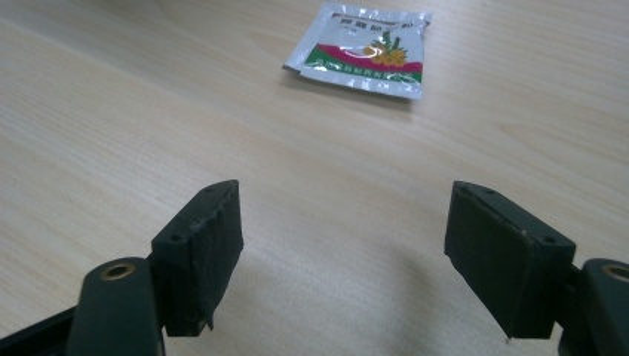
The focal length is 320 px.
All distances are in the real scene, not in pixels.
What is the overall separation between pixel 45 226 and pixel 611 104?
0.887ft

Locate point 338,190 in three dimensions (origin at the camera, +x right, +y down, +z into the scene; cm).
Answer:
(1.0, 0.5, 13.3)

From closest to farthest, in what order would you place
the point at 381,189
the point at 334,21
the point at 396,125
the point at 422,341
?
the point at 422,341, the point at 381,189, the point at 396,125, the point at 334,21

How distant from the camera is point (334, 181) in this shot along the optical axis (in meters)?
0.135

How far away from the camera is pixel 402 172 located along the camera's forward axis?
139 mm

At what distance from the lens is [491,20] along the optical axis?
21.2cm

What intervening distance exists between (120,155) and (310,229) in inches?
3.45

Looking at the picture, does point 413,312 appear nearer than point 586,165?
Yes

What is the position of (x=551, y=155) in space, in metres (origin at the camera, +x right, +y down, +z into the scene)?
(0.111, -0.011, 0.150)

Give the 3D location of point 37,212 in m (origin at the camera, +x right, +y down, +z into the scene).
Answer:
(-0.104, 0.013, 0.121)

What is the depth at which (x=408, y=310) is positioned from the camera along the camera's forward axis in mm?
108

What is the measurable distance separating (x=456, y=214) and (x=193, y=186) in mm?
98

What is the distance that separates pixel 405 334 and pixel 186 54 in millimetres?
171

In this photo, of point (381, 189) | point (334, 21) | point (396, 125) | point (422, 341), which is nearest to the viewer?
point (422, 341)

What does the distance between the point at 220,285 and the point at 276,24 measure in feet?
0.553

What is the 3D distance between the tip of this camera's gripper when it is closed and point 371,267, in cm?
2.9

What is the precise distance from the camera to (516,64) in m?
0.187

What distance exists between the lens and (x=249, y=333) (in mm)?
102

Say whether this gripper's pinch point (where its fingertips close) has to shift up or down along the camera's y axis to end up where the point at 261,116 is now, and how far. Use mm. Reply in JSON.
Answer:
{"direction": "up", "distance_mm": 36}

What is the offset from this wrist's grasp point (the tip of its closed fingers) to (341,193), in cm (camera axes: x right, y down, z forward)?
(0.3, 0.0, 2.0)

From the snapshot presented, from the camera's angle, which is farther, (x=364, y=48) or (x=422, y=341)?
(x=364, y=48)

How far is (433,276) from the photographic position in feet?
0.378

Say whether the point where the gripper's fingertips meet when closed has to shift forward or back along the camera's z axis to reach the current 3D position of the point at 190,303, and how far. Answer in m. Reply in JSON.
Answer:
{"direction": "back", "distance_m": 0.046}

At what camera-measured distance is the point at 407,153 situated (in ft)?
0.477

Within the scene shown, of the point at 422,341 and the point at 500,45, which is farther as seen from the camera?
the point at 500,45

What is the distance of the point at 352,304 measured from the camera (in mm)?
109

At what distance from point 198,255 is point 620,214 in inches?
6.56
